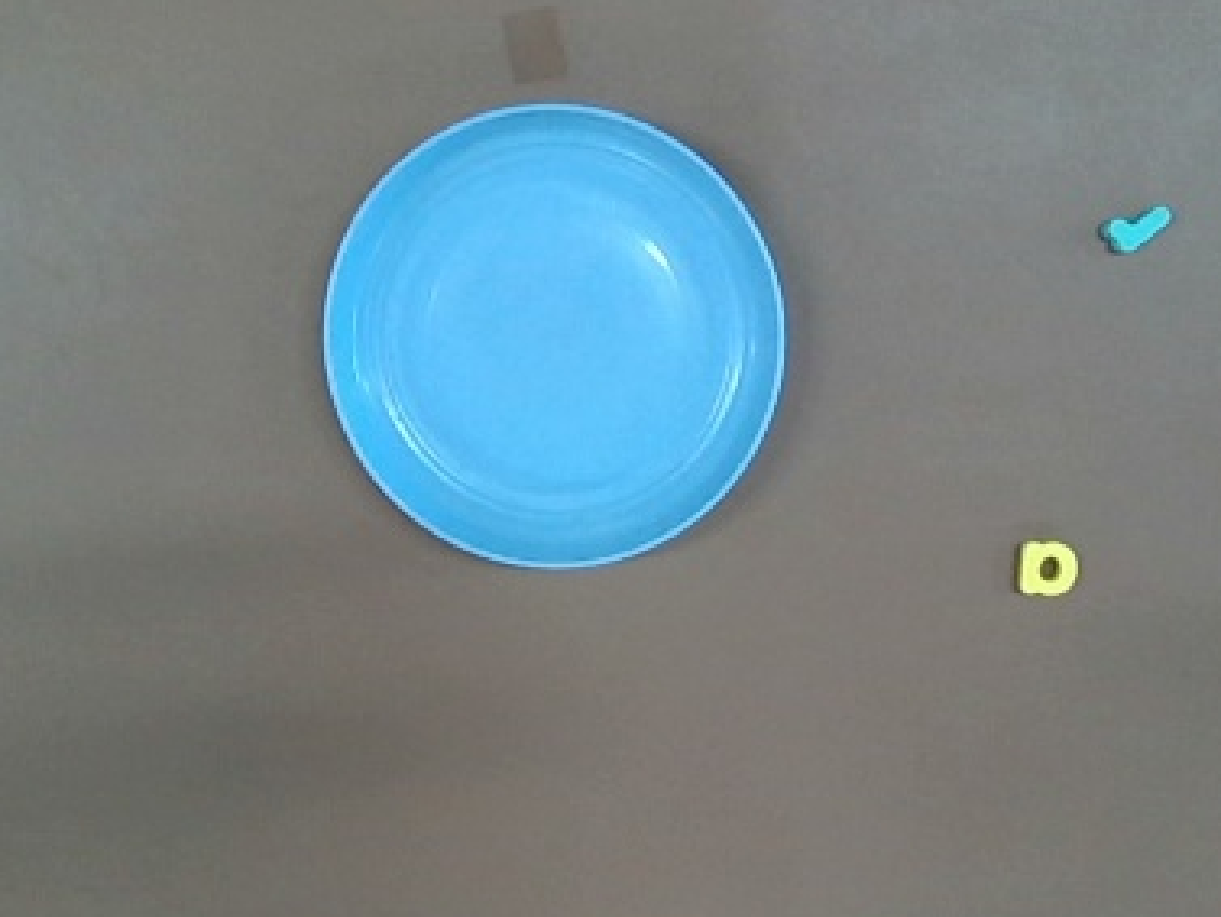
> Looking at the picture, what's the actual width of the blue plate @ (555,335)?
Just about 19.9cm.
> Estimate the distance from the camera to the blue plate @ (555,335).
That's 55.5cm.
